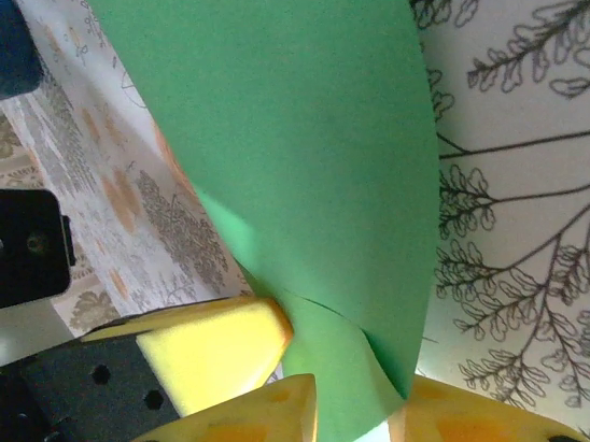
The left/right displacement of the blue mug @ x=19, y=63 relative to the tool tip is 19 cm to the left.
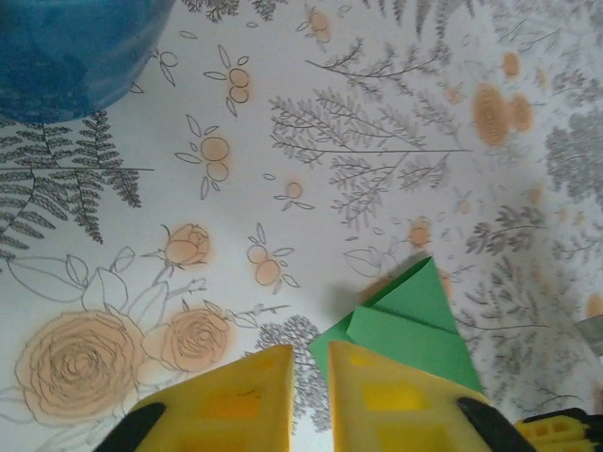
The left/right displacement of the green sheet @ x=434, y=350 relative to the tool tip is 8 cm to the right.
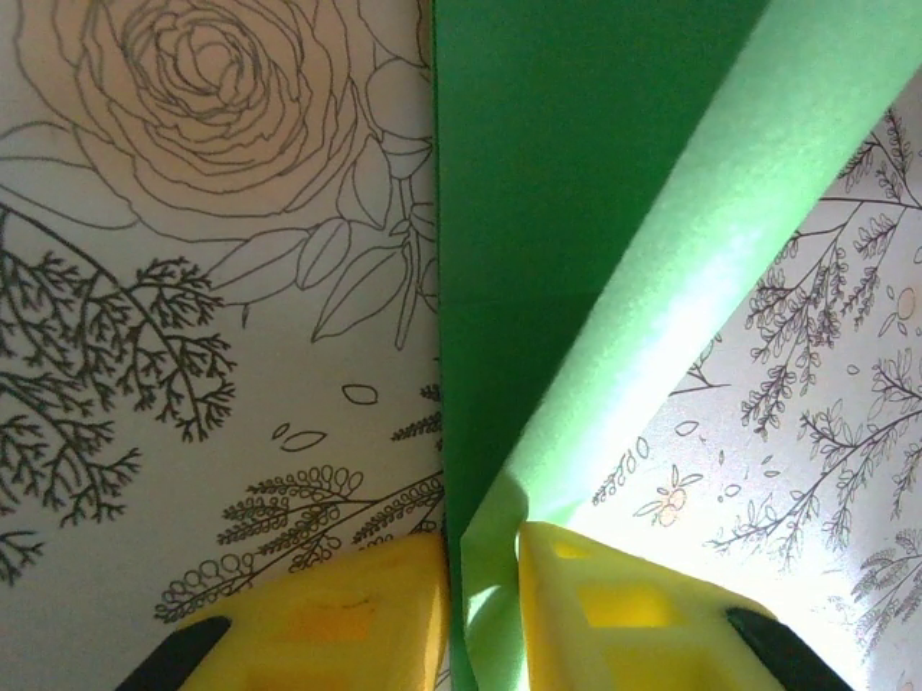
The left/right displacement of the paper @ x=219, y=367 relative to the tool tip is 3 cm to the left.
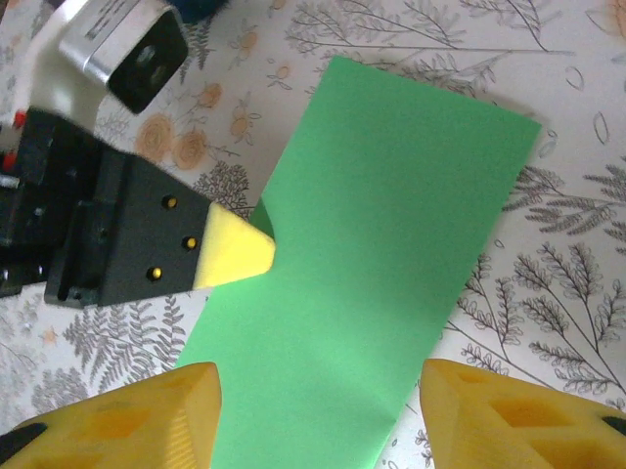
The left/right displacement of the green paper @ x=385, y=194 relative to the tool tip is 3 cm to the right.
